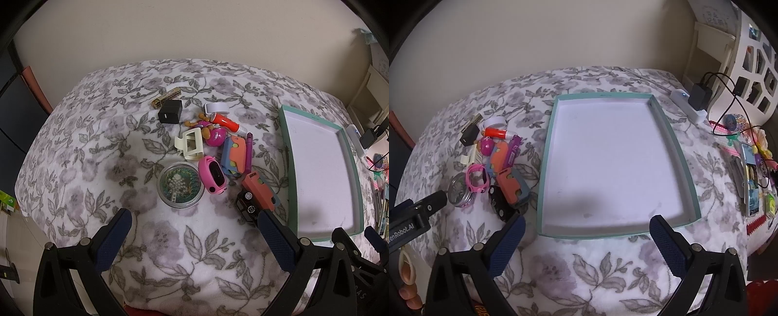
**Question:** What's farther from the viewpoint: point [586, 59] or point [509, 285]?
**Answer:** Point [586, 59].

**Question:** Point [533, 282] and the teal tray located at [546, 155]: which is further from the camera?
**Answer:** The teal tray located at [546, 155].

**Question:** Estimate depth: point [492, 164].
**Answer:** 24.5 cm.

